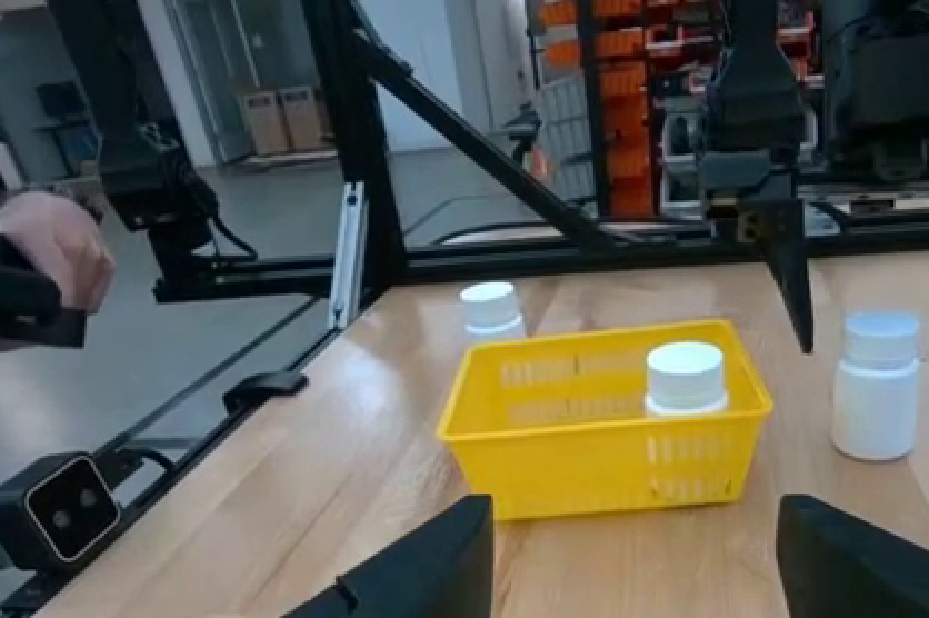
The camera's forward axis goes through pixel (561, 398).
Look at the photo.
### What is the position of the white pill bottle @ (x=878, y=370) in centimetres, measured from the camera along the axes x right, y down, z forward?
(15.3, -1.4, 34.9)

